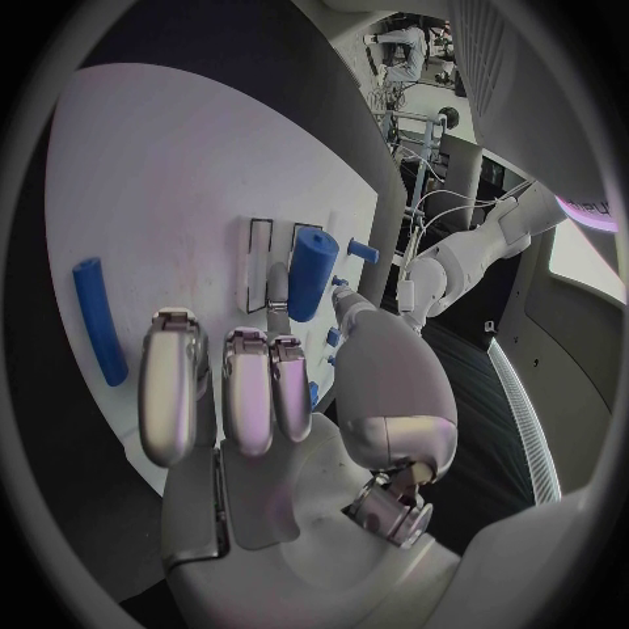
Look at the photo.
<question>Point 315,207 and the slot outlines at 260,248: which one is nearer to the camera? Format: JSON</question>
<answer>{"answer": "slot outlines at 260,248"}</answer>
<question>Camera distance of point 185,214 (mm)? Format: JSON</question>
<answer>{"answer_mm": 78}</answer>
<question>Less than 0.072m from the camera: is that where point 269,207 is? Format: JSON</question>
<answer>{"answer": false}</answer>
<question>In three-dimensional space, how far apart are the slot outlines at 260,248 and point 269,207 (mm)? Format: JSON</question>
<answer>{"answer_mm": 29}</answer>
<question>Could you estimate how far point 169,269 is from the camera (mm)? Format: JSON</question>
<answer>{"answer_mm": 80}</answer>
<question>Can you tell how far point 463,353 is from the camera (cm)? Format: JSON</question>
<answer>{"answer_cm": 184.0}</answer>
